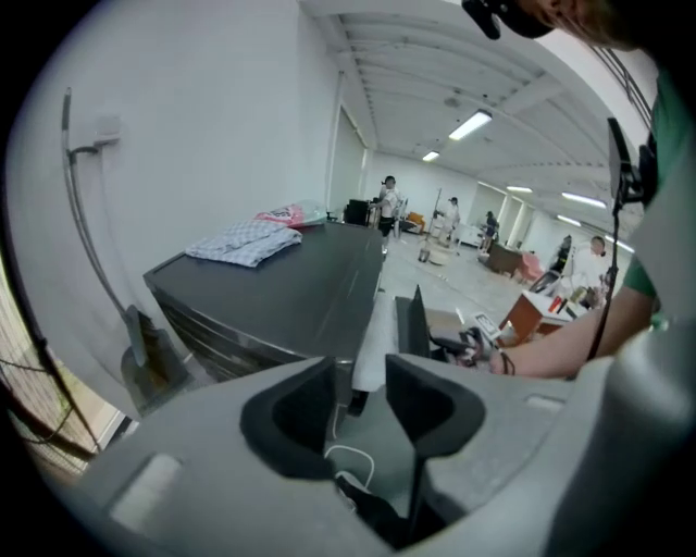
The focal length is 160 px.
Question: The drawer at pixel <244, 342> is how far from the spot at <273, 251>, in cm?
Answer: Looks like 22.4 cm.

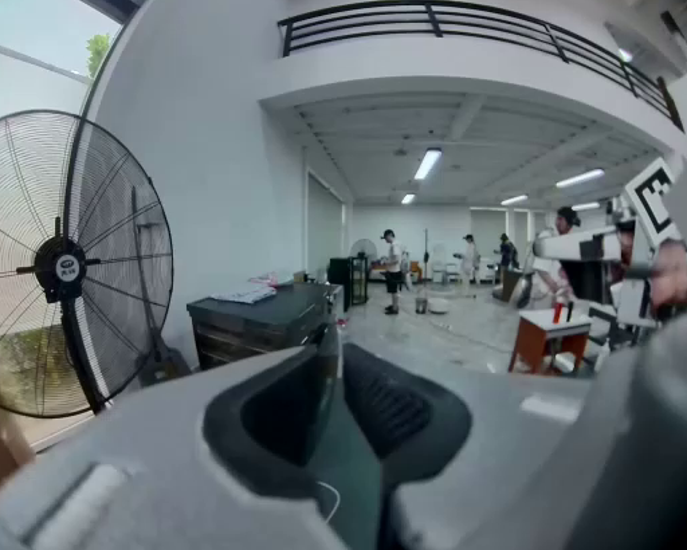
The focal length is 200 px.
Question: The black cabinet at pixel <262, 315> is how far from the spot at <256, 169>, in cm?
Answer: Looks like 138.1 cm.

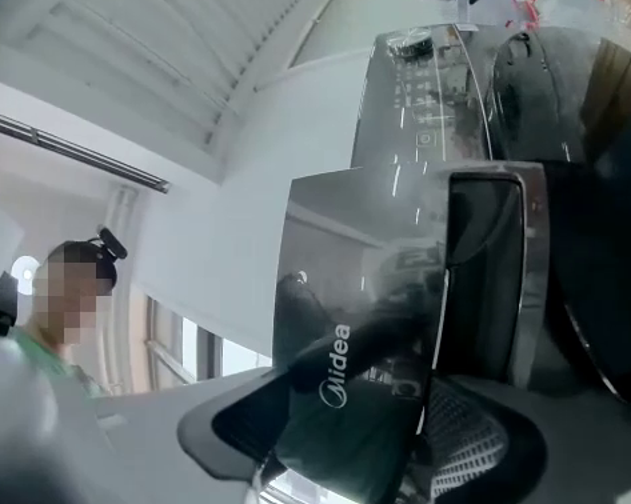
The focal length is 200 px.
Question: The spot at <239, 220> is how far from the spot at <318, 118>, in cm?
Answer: Looks like 90.4 cm.

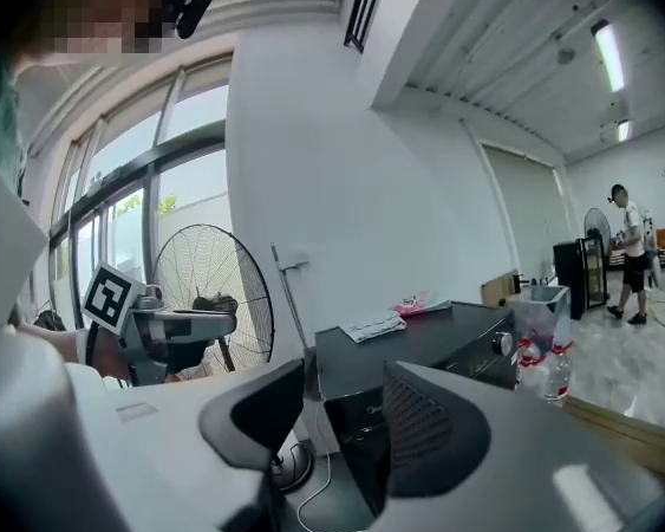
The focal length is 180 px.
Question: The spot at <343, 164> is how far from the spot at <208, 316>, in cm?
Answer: Looks like 125.6 cm.

